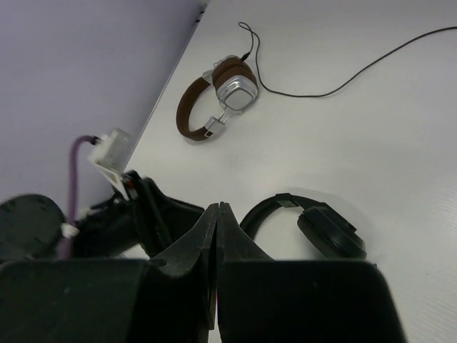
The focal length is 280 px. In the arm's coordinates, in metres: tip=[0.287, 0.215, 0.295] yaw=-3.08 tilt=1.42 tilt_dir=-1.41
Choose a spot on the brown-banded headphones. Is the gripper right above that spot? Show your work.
Brown-banded headphones: pixel (232, 78)
Where the gripper would land: (355, 277)
Error right in the image ≈ -0.112 m
Error up in the image ≈ 0.333 m
Image right, in the arm's axes = (cos(yaw), sin(yaw)) = (cos(-3.08), sin(-3.08)) = (-0.998, -0.062)
Image up, in the arm's axes = (-sin(yaw), cos(yaw)) = (0.062, -0.998)
Move = error right × image right + error up × image up = -0.112 × (-0.998, -0.062) + 0.333 × (0.062, -0.998) = (0.132, -0.325) m
Goal = tip + move = (0.287, 0.215) + (0.132, -0.325) = (0.419, -0.110) m
Distance to move = √(0.132² + (-0.325)²) = 0.351 m
Lined up (within 0.02 m)? 0.351 ≥ 0.02, so no
